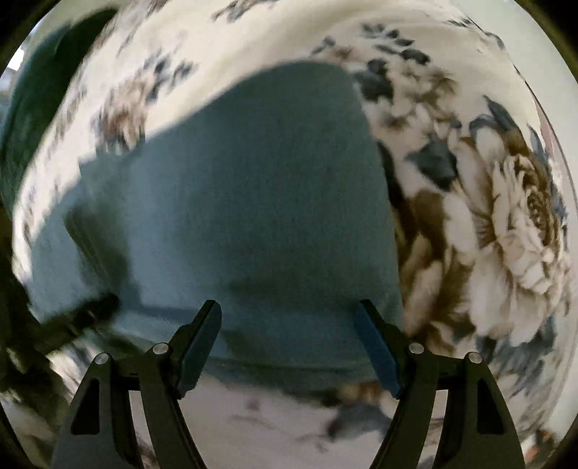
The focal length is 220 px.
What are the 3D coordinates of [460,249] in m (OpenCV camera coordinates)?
(0.114, 0.002, 0.112)

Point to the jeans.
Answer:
(252,202)

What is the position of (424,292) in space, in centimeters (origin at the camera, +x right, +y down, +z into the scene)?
(8.5, 2.9, 11.5)

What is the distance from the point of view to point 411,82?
120mm

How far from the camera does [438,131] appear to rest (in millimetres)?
116

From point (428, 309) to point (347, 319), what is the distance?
2.24 inches

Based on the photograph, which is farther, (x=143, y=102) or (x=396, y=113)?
(x=143, y=102)

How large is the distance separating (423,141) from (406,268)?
88mm

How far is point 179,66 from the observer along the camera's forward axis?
17.4cm

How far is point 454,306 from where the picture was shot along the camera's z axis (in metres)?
0.110

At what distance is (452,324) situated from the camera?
0.109 meters

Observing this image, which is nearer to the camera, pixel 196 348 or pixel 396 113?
pixel 196 348

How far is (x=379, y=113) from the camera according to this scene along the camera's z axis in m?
0.126

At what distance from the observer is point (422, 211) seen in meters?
0.118

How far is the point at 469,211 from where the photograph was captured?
0.111 metres

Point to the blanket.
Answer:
[506,224]

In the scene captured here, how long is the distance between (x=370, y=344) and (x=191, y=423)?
0.611 feet

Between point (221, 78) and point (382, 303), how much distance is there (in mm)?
220

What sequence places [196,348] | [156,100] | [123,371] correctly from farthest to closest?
[156,100], [196,348], [123,371]
